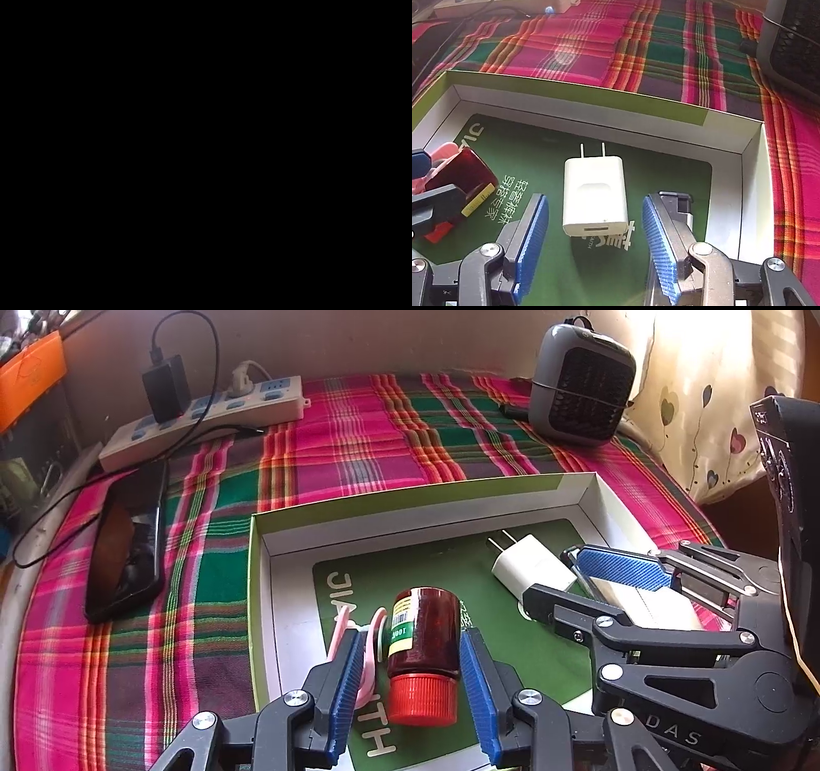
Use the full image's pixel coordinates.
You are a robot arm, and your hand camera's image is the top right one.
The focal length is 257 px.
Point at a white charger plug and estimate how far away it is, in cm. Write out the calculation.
Location: (594, 196)
Endpoints: (592, 157), (596, 235)
Apparent size = sqrt((596 - 592)^2 + (235 - 157)^2) = 78 px
Real size: about 4.2 cm
Depth = focal length * real size / apparent size = 257 * 4.2 / 78 = 13.8 cm
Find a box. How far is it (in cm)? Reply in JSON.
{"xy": [578, 91], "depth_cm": 16.3}
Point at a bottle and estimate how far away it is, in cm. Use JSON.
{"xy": [462, 177], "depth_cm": 13.4}
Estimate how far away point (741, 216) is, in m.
0.133
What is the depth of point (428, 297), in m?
0.054
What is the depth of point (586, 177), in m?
0.135
